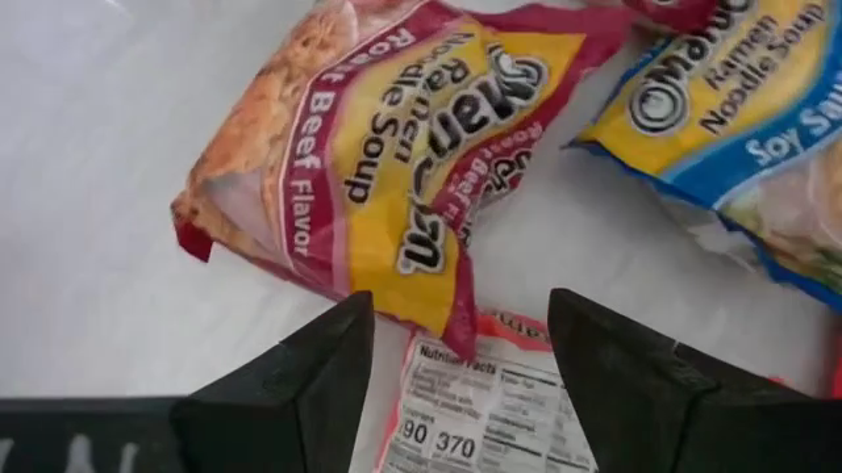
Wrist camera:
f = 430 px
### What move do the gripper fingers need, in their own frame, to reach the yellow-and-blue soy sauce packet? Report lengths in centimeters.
right: 9.5 cm, then up: 4.4 cm, then forward: 6.0 cm

